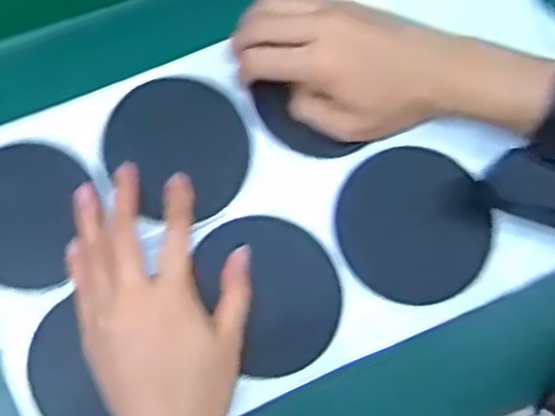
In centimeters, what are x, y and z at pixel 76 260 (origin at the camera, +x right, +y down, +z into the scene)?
(-12.1, 3.1, 42.6)

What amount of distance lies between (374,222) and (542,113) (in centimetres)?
10.9

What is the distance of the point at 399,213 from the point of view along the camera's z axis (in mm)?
449

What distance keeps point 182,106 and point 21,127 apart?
107 millimetres

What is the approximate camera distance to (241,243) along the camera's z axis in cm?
44.1

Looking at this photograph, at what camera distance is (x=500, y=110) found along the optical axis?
431 millimetres

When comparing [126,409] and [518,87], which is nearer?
[126,409]

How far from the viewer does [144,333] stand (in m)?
0.392

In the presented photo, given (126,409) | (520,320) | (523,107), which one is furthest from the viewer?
(520,320)

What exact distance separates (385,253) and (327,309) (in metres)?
0.048

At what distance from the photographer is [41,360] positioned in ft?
1.380

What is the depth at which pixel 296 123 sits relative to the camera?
0.449m

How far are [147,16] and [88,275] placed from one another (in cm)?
36.9

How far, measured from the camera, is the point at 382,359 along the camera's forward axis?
0.533 metres

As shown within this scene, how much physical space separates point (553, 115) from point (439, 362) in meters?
0.196

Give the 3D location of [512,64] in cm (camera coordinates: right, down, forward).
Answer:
(13.1, -8.2, 43.5)

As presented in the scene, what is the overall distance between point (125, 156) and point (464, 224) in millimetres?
209

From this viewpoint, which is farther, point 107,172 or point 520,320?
point 520,320

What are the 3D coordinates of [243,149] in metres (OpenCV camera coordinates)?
(-0.023, -0.037, 0.456)

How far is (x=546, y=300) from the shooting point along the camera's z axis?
1.669 feet

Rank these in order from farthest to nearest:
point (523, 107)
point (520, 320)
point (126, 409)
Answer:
point (520, 320)
point (523, 107)
point (126, 409)

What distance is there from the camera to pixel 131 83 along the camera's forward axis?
46.4cm
